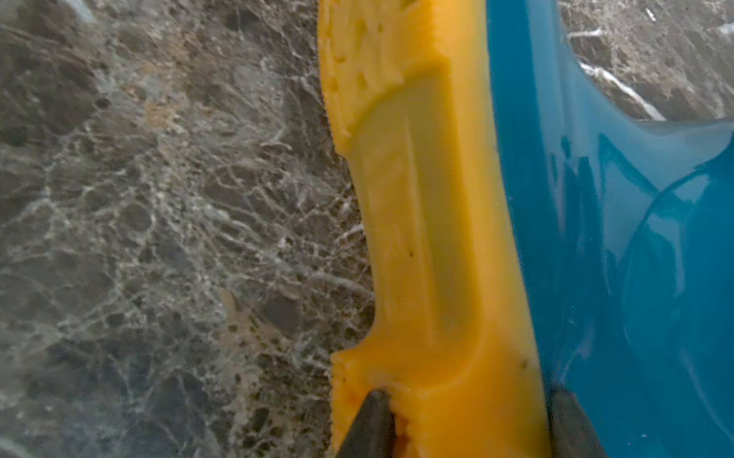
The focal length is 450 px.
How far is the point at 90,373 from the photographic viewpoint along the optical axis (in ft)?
0.449

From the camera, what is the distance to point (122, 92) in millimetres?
146

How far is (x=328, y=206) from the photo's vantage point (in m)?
0.152

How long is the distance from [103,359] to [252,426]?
0.133 feet

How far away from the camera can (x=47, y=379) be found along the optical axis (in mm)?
135

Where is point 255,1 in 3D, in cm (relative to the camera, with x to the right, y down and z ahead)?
(-3.7, -7.3, 15.7)

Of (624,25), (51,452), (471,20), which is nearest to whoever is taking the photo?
(471,20)

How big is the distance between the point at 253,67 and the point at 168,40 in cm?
2.5

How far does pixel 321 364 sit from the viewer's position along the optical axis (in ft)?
0.478

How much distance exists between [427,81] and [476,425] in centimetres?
5.4

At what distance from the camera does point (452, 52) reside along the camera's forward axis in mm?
74

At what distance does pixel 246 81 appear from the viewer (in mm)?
153

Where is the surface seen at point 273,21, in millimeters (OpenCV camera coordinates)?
(-31, -67, 157)

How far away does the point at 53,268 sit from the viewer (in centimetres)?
13.8

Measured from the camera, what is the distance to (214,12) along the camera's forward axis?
0.505 ft

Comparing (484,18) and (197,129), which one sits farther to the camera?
(197,129)

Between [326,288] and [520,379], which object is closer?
[520,379]

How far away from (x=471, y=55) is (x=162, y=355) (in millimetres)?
112

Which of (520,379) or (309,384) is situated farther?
(309,384)

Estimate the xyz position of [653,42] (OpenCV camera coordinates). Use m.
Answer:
(0.140, -0.085, 0.188)

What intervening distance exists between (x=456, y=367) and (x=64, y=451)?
0.105m

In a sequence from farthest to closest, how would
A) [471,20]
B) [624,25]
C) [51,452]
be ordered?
1. [624,25]
2. [51,452]
3. [471,20]
